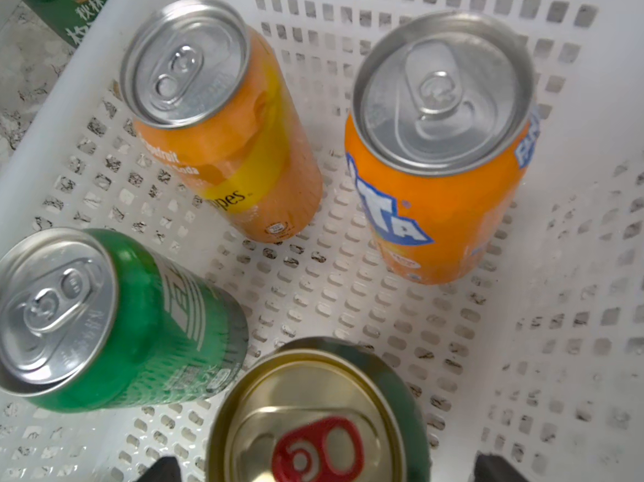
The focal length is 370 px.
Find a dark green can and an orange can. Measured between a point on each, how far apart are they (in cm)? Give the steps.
Dark green can: pixel (102, 329), depth ~ 12.1 cm
Orange can: pixel (204, 91), depth ~ 13.2 cm
Offset in the image plane ~ 8.4 cm
Depth offset = 13.2 - 12.1 = 1.1 cm
Total distance = sqrt(offset in the image plane**2 + depth offset**2) = sqrt(8.4**2 + 1.1**2) = 8.5 cm
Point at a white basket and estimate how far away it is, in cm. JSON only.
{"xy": [568, 361], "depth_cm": 14.7}
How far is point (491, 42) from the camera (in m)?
0.112
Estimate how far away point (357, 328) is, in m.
0.216
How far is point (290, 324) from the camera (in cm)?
22.6
